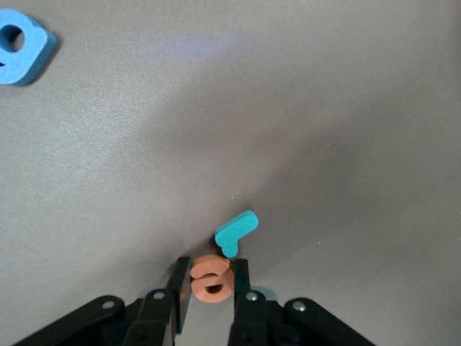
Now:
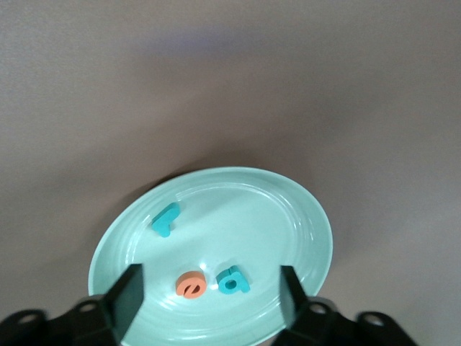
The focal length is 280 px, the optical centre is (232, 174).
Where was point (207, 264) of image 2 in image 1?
out of view
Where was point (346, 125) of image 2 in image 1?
out of view
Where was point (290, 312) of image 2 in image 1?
on the gripper
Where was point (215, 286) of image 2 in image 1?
out of view
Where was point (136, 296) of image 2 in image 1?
on the gripper
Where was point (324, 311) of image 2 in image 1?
on the gripper
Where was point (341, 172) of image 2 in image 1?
out of view
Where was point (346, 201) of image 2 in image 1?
out of view
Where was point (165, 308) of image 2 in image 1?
out of view
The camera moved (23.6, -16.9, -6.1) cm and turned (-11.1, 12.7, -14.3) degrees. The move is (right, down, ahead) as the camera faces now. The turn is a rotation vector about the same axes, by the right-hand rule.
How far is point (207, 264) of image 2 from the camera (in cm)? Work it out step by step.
Same point in image 1: out of view, so can't triangulate
Depth by eye ≈ 24.4 cm
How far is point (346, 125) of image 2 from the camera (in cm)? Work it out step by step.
Same point in image 1: out of view, so can't triangulate
Depth by eye ≈ 23.0 cm
